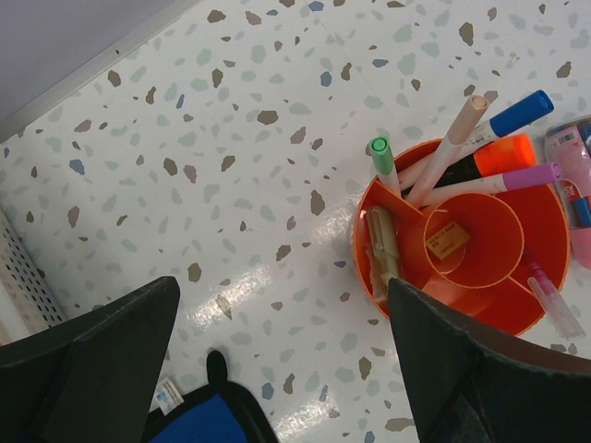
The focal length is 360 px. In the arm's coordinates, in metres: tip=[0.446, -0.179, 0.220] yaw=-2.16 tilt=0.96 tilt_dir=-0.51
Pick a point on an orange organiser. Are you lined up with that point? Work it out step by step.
Orange organiser: pixel (481, 281)
Going straight down, the gripper lands at: (313, 273)
Gap right in the picture ≈ 0.117 m
Gap up in the picture ≈ -0.002 m
Picture right, in the arm's axes = (cos(yaw), sin(yaw)) = (cos(-2.16), sin(-2.16)) = (-0.556, -0.831)
Picture up, in the arm's axes = (-sin(yaw), cos(yaw)) = (0.831, -0.556)
Move = gap right * picture right + gap up * picture up = 0.117 * (-0.556, -0.831) + (-0.002) * (0.831, -0.556) = (-0.067, -0.096) m
Target = tip + move = (0.446, -0.179) + (-0.067, -0.096) = (0.379, -0.275) m
Length of the move = sqrt((-0.067)^2 + (-0.096)^2) = 0.117 m
Lined up (within 0.02 m)? 0.117 >= 0.02, so no
